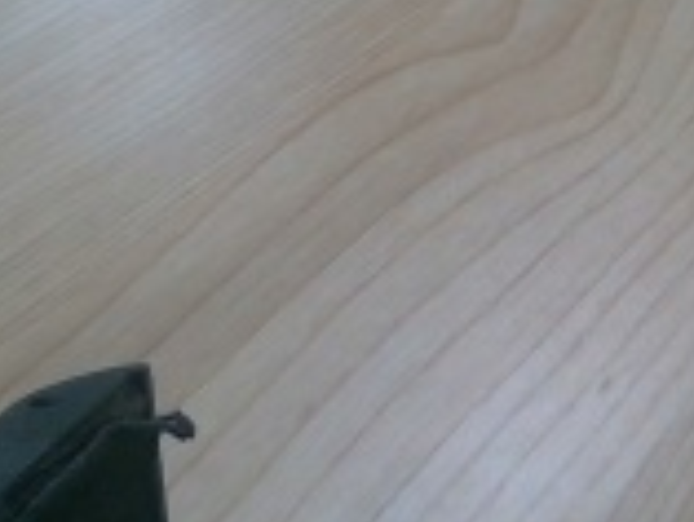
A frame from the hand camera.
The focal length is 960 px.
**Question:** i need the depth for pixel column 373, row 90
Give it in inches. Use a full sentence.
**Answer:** The range from the camera to pixel column 373, row 90 is 7.4 inches.

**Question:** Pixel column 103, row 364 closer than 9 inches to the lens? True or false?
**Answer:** True.

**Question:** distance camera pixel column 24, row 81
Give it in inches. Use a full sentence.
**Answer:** The scene depth at pixel column 24, row 81 is 7.6 inches.

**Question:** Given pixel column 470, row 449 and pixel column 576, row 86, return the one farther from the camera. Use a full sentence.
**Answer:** Of pixel column 470, row 449 and pixel column 576, row 86, the more distant from the viewpoint is pixel column 576, row 86.

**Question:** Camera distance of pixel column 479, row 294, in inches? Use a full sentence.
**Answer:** Seen from the camera, pixel column 479, row 294 lies at a depth of 6.1 inches.

